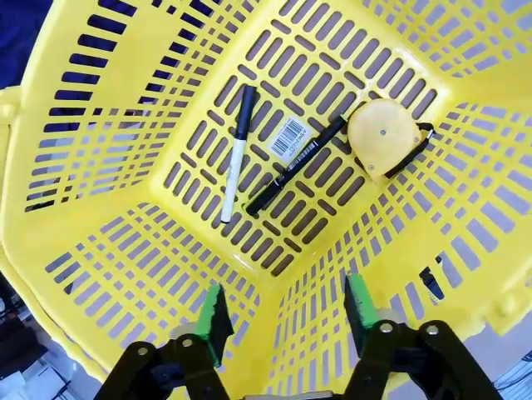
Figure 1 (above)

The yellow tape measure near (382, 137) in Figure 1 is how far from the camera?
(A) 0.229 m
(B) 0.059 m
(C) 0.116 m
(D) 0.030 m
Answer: (A) 0.229 m
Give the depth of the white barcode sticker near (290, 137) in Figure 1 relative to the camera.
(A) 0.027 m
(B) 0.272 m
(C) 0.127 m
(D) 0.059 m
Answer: (B) 0.272 m
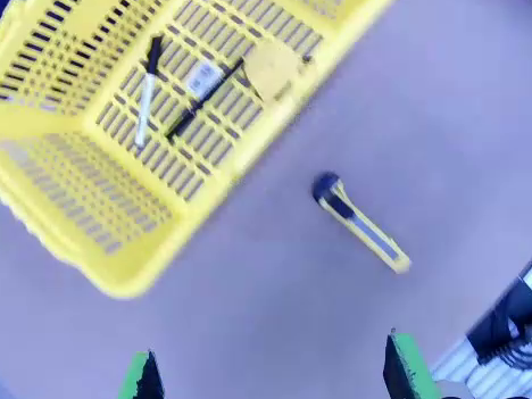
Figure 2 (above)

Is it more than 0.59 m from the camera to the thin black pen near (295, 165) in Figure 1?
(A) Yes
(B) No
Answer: (B) No
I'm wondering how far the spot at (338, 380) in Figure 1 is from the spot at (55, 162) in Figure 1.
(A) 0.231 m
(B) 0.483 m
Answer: (A) 0.231 m
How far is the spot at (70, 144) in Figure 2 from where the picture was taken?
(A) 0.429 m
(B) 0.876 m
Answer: (A) 0.429 m
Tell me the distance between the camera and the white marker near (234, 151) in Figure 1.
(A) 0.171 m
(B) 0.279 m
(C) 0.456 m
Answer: (B) 0.279 m
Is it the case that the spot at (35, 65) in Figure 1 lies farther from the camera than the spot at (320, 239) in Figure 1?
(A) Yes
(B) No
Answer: (B) No
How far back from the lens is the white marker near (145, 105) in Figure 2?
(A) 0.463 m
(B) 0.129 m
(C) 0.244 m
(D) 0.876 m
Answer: (A) 0.463 m
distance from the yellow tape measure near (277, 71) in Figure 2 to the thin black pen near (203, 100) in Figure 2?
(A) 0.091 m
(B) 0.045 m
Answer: (A) 0.091 m
